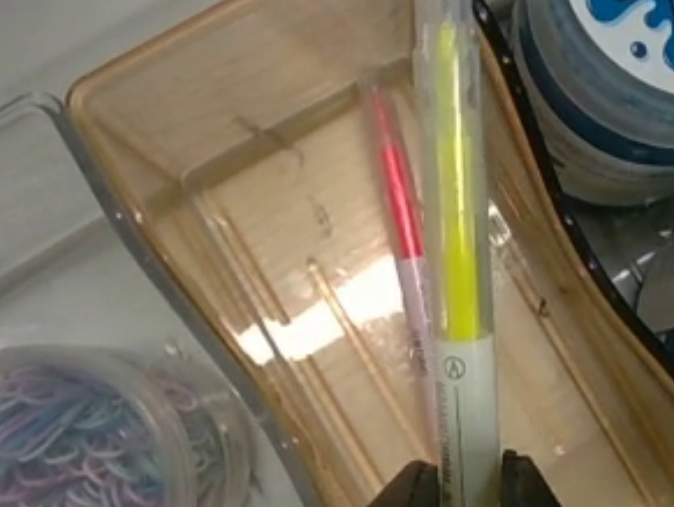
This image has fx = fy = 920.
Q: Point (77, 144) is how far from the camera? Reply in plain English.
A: The depth is 18.8 cm.
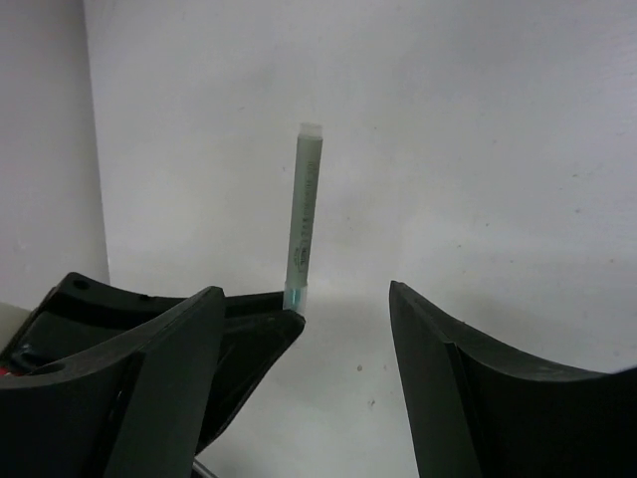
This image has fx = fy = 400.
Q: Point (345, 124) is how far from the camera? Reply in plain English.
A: The depth is 28.5 cm.
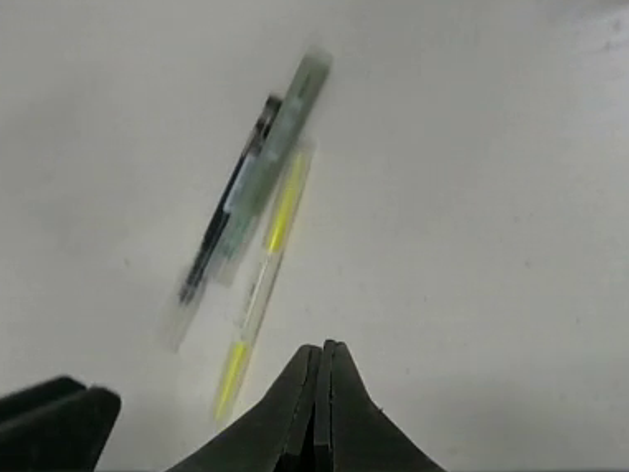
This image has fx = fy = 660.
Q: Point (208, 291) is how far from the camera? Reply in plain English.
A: The depth is 32.9 cm.
